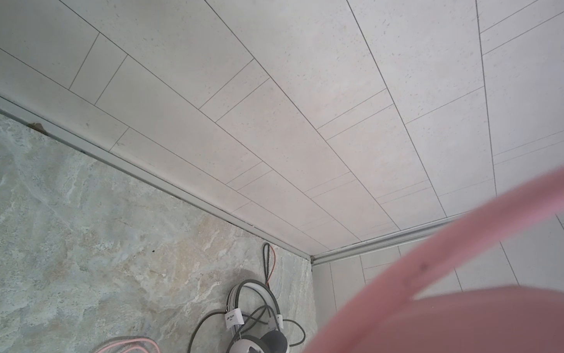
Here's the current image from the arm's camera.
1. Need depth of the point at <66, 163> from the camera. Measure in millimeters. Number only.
422
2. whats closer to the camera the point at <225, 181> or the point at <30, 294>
point at <30, 294>
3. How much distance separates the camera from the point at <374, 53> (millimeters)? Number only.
412
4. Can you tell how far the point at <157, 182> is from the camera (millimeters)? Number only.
559
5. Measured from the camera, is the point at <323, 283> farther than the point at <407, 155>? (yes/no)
yes
